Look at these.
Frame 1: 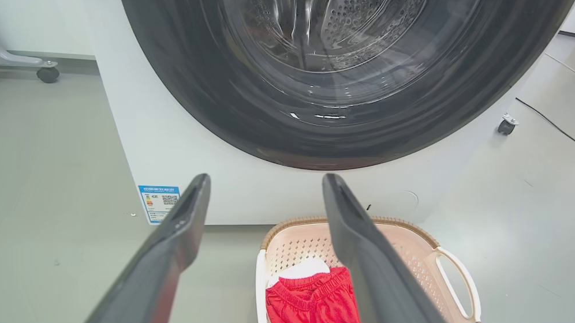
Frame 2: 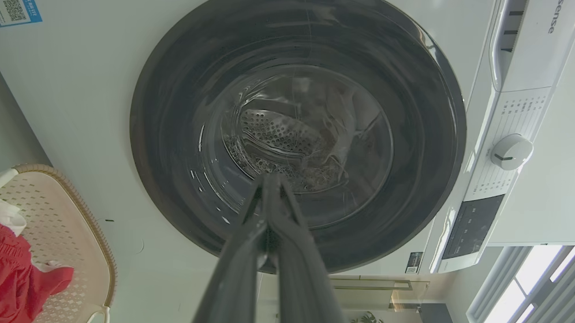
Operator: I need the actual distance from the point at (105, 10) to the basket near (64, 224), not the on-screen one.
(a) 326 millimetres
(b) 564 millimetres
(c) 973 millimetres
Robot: (a)
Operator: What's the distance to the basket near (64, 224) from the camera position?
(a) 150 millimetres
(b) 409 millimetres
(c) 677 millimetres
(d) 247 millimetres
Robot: (b)
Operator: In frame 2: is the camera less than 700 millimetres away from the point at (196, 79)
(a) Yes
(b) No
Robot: (a)
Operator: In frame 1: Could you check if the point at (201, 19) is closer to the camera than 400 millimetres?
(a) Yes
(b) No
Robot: (a)
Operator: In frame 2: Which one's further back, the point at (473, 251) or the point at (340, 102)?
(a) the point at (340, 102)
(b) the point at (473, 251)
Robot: (b)
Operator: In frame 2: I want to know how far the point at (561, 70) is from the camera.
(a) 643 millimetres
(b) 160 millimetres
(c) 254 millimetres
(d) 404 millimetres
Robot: (d)
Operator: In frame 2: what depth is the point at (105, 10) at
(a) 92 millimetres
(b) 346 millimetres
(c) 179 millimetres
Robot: (b)
